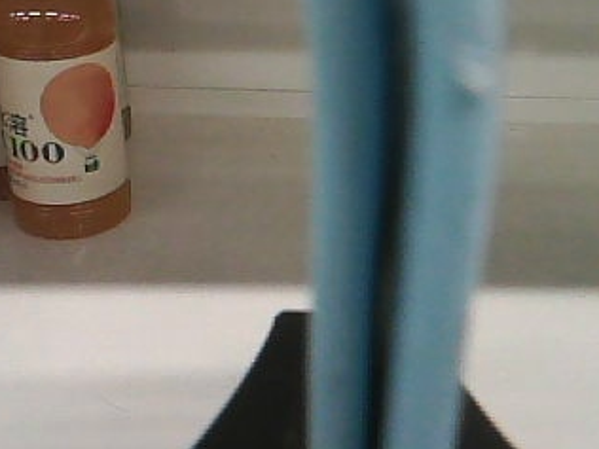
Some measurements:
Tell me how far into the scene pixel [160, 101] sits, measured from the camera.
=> 26.7 in.
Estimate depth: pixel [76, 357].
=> 18.3 in.
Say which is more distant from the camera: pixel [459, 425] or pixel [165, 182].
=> Pixel [165, 182].
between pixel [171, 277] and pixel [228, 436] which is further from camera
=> Pixel [171, 277].
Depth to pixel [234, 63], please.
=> 26.2 in.
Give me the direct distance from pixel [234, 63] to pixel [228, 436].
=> 23.5 in.
